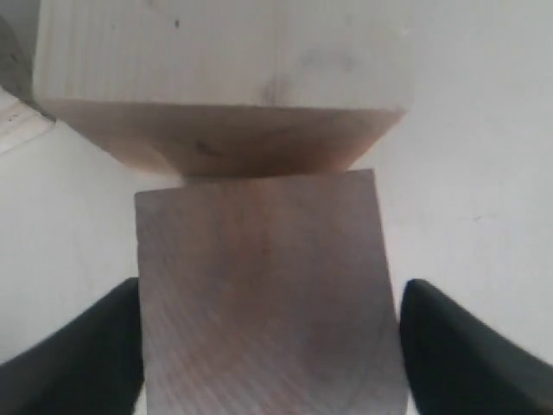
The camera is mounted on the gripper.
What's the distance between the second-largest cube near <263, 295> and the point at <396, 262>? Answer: ~8.4 centimetres
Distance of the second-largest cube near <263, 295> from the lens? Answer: ~9.7 centimetres
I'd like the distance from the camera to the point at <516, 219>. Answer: ~16.9 centimetres
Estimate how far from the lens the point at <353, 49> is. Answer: ~9.2 centimetres
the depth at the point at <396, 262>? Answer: ~16.5 centimetres
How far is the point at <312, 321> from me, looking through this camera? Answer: ~9.6 centimetres
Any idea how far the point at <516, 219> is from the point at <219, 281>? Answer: ~12.9 centimetres
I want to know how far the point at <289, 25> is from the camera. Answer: ~9.1 centimetres
